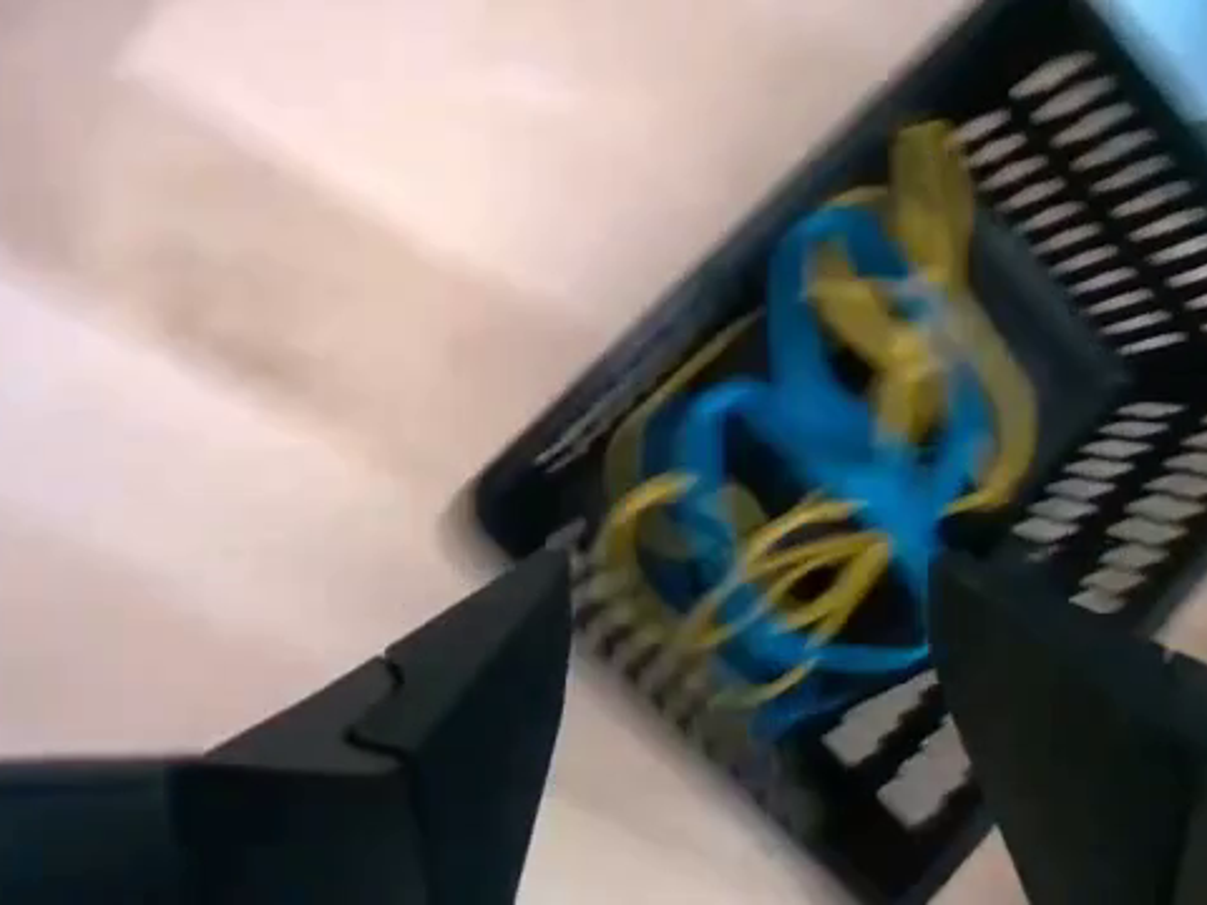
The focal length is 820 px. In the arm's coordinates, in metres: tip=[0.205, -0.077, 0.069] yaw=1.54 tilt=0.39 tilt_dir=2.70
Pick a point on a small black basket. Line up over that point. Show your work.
Small black basket: at (1180, 343)
Spot straight below the gripper: (690, 540)
Gap right in the image ≈ 0.121 m
Gap up in the image ≈ 0.044 m
Image right, in the arm's axes = (cos(yaw), sin(yaw)) = (cos(1.54), sin(1.54)) = (0.031, 1.000)
Image up, in the arm's axes = (-sin(yaw), cos(yaw)) = (-1.000, 0.031)
Move = gap right × image right + gap up × image up = 0.121 × (0.031, 1.000) + 0.044 × (-1.000, 0.031) = (-0.040, 0.122) m
Goal = tip + move = (0.205, -0.077) + (-0.040, 0.122) = (0.165, 0.045) m
Distance to move = √((-0.040)² + 0.122²) = 0.128 m
Lined up to begin with (within 0.02 m)? 0.128 ≥ 0.02, so no
